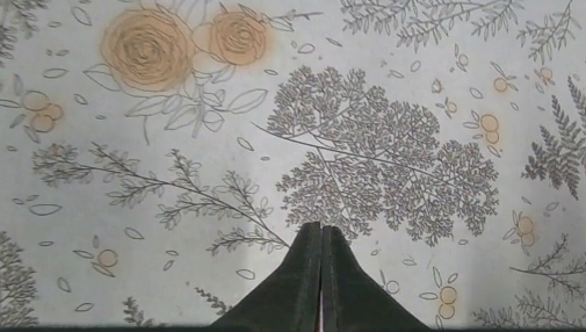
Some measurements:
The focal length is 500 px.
If you measured from the camera, would pixel 254,65 or pixel 304,242 be closer?
pixel 304,242
What depth does the camera see pixel 311,9 at in millimeters? No need to be exact.
approx. 250 millimetres
What is the distance between the camera and pixel 578,112 in millimeters? No need to be exact.
approx. 282 millimetres
